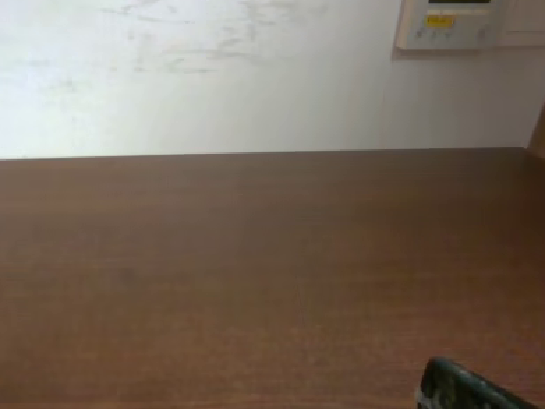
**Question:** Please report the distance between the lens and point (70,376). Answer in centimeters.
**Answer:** 28.2 centimeters.

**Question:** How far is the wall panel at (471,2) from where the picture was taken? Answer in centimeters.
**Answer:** 60.5 centimeters.

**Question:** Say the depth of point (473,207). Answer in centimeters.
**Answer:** 55.7 centimeters.

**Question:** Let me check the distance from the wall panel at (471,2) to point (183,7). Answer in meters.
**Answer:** 0.356 meters.

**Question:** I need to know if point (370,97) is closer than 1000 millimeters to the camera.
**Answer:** Yes.

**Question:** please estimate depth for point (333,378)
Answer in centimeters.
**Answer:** 31.1 centimeters.

